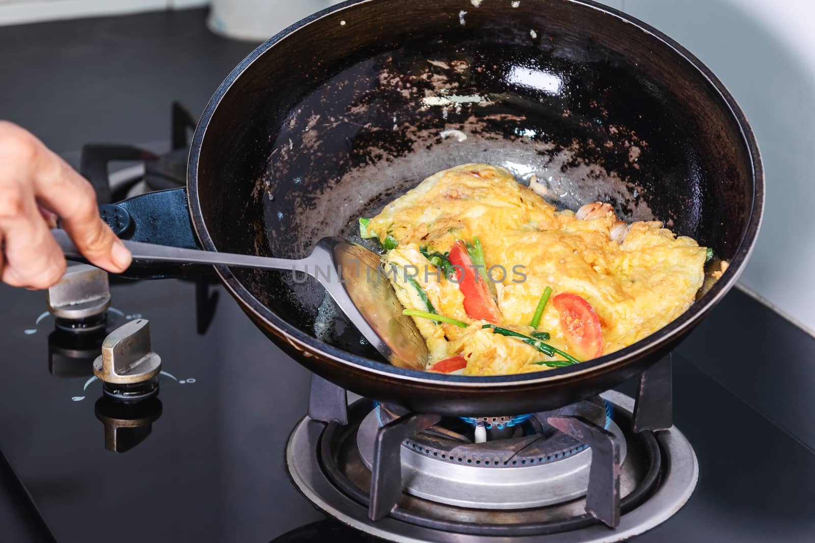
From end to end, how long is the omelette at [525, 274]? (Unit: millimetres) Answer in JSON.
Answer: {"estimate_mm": 200}
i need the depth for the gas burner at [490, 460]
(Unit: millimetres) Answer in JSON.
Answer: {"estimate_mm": 614}
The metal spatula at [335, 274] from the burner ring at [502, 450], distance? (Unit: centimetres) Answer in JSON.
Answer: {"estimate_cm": 12.8}
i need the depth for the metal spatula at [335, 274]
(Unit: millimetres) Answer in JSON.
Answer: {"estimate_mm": 634}
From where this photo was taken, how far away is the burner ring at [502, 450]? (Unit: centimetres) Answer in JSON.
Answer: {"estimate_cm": 61.5}
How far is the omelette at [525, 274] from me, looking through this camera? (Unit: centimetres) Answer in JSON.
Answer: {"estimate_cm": 69.9}
